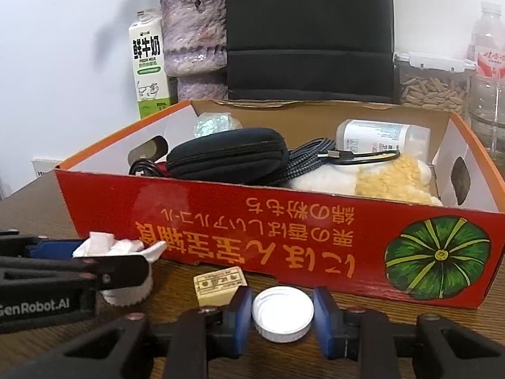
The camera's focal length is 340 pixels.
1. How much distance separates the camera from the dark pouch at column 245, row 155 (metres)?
It's about 0.186 m away.
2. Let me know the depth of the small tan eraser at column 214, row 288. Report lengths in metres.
Close to 0.200 m.
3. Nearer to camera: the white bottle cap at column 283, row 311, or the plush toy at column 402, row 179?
The white bottle cap is closer to the camera.
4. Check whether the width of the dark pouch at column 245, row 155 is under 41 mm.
Yes.
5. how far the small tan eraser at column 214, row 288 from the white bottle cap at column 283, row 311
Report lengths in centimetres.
Roughly 8.4 cm.
